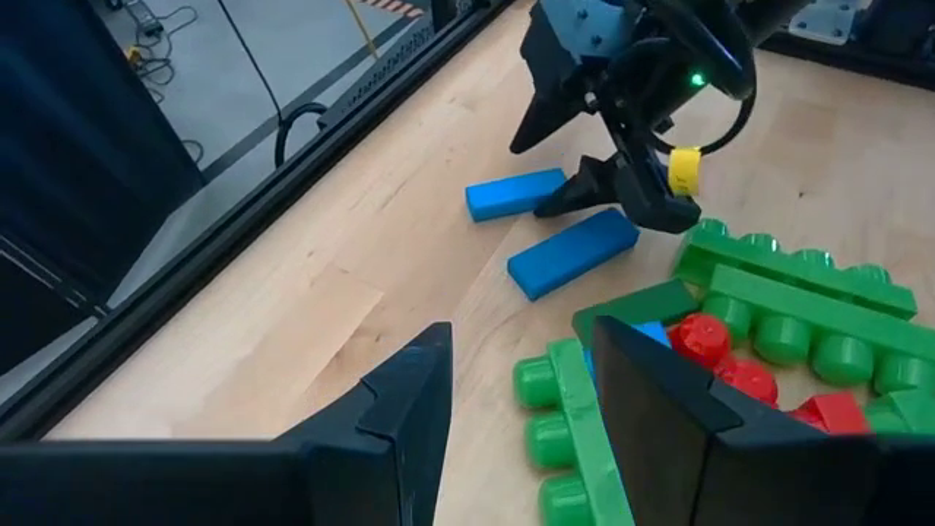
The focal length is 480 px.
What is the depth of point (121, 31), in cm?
221.6
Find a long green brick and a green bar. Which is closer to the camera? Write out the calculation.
Long green brick: pixel (582, 496), depth ~ 21.6 cm
Green bar: pixel (807, 316), depth ~ 26.5 cm
Comparison: 21.6 < 26.5
Closer to the camera: long green brick
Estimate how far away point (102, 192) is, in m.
1.22
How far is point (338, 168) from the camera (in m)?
0.39
